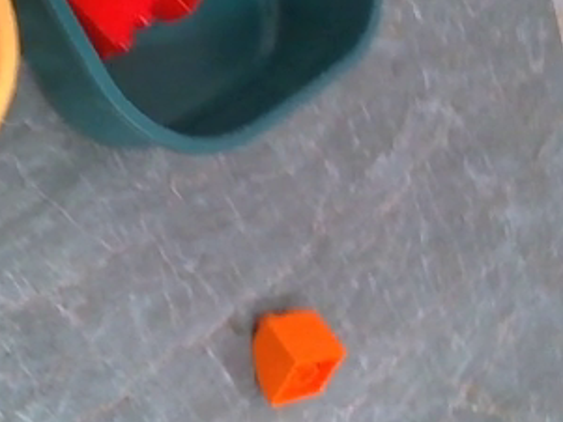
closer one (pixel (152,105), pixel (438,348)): pixel (152,105)
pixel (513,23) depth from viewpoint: 53.2 cm
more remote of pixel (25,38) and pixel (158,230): pixel (158,230)
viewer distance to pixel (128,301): 31.3 cm
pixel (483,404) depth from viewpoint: 47.0 cm
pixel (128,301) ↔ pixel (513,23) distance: 36.0 cm
